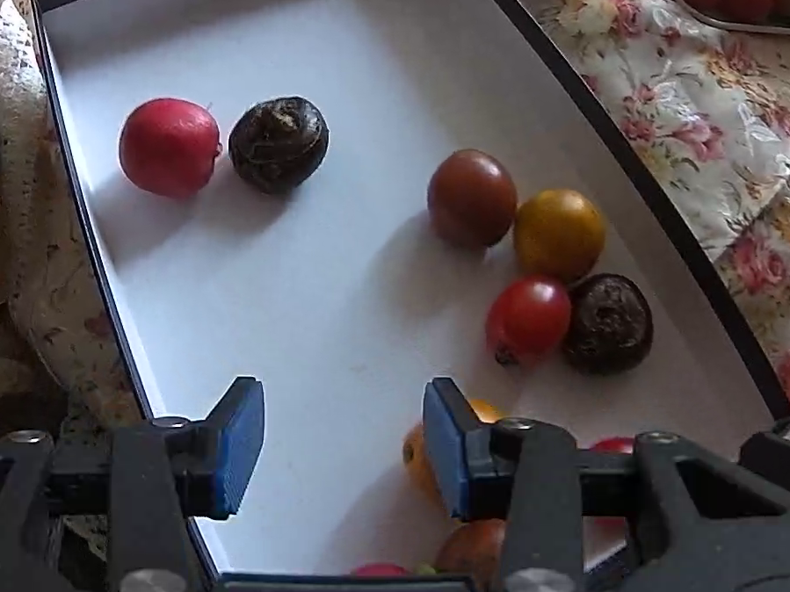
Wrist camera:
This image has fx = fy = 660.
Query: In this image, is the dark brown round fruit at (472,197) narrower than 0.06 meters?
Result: Yep.
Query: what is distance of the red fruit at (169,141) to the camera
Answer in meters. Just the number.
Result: 0.248
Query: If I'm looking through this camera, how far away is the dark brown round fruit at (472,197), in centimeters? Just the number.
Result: 25.2
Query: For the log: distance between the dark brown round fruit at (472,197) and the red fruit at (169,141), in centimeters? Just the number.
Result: 12.0
